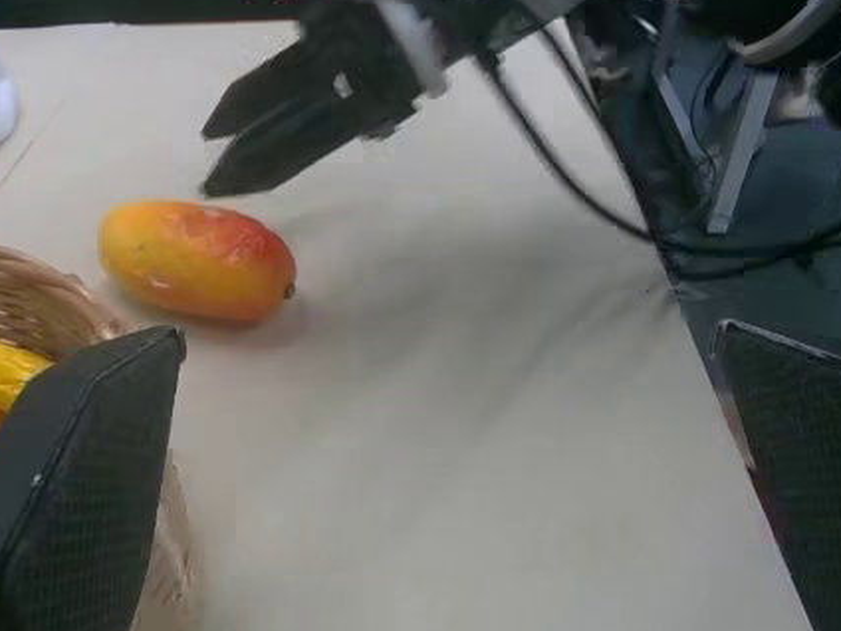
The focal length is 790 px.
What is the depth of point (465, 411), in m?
0.33
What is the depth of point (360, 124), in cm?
33.1
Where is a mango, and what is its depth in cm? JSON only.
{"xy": [185, 258], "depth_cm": 35.8}
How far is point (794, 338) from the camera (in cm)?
8.6
